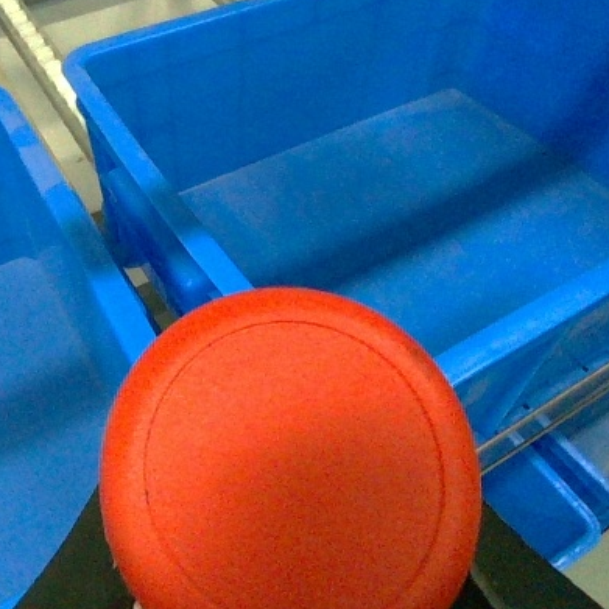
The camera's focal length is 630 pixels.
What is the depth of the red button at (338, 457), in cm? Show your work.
Physical span ≈ 4.0 cm
Edges: (102, 457), (477, 457)
Span in pixels = 477 - 102 = 375 px
Distance = focal length · physical span / span in pixels = 630 · 4.0 / 375 = 6.7 cm
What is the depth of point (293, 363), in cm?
6.6
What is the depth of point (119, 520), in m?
0.060
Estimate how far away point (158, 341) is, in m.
0.069
